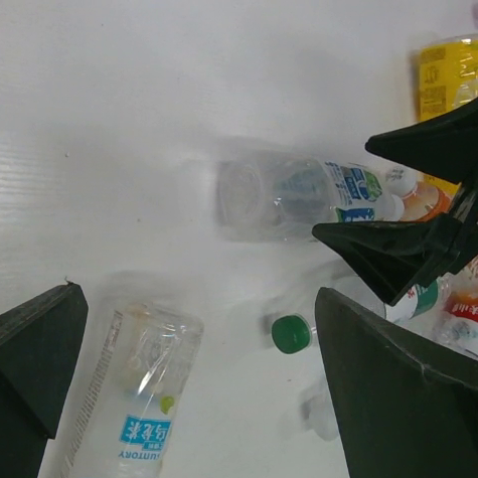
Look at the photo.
(1) With a left-right mirroring error, which side of the gripper would the bottle at (125,420) show up on in the camera image, right or left?
Solution: right
(2) Moving sideways, through which edge could the bottle at (125,420) leave the frame after the shorter trip: right or left?
Solution: left
(3) Turning the picture 90 degrees clockwise into portrait, which half would hold the white cap at (400,178), the bottom or top?
Solution: bottom
